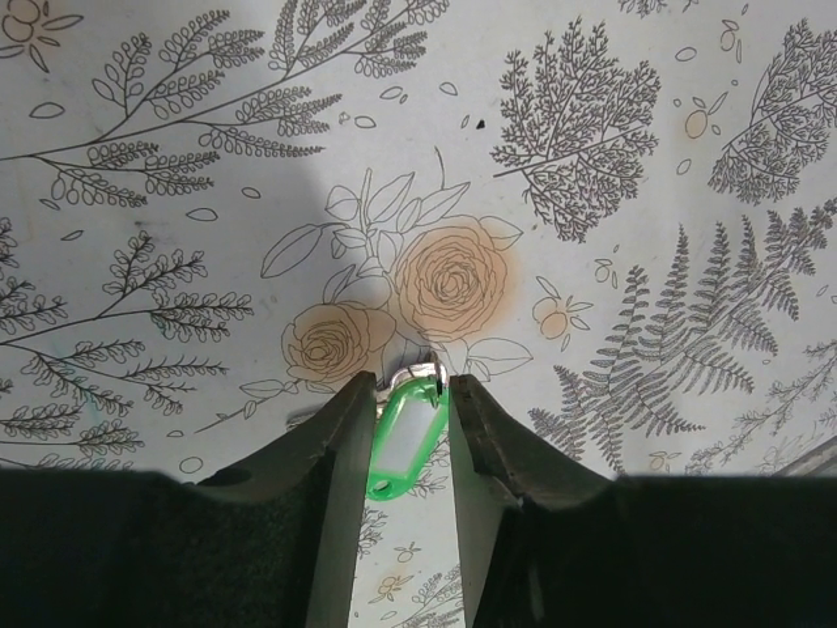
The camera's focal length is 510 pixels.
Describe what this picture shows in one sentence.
Two dark gripper fingers reach over a pale surface printed with line-drawn flowers and ferns, with a key on a green tag between their tips.
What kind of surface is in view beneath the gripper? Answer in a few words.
A pale surface with a botanical print
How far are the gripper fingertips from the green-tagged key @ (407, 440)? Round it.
The green-tagged key @ (407, 440) lies roughly 0.03 m from the fingertips.
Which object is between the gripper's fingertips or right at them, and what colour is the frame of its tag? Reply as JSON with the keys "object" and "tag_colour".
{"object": "key with a tag", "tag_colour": "green"}
